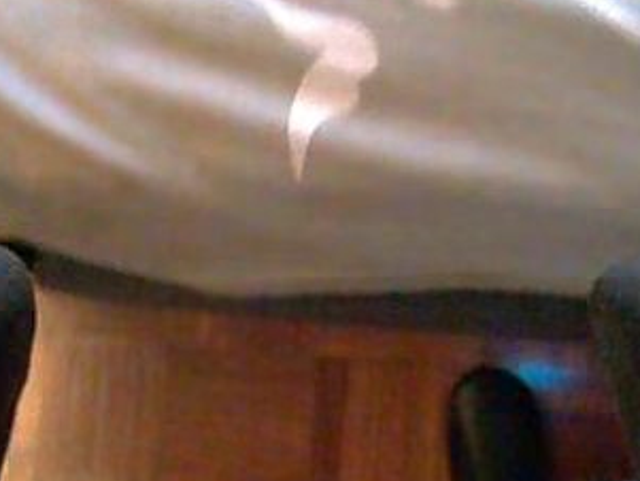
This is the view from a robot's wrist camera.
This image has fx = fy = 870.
The range from the camera to the point at 615,328 is 10 centimeters.
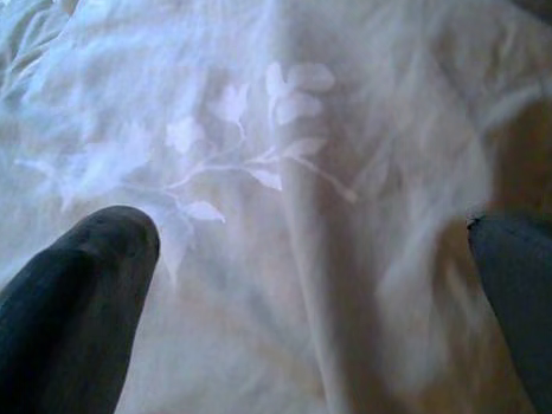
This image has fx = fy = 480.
The range from the camera to the point at 528,115 is 17 centimeters.
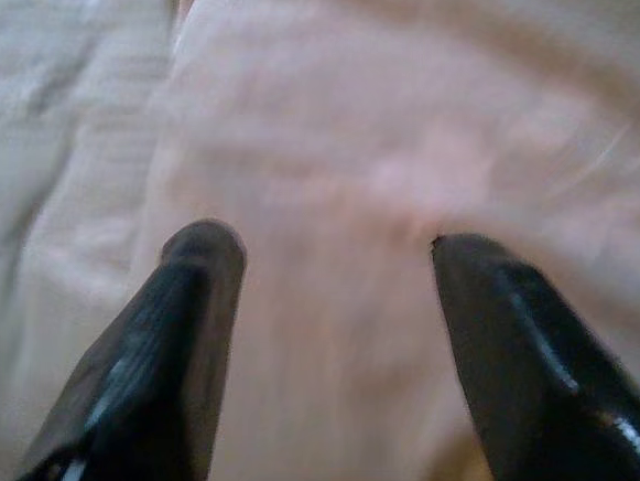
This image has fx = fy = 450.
The range from the camera to the point at 17,372 is 17 centimeters.
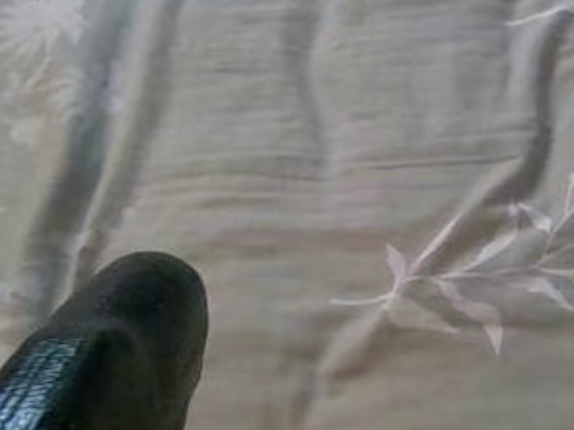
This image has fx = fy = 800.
The range from the camera to the point at 279,65 is 54 centimeters.
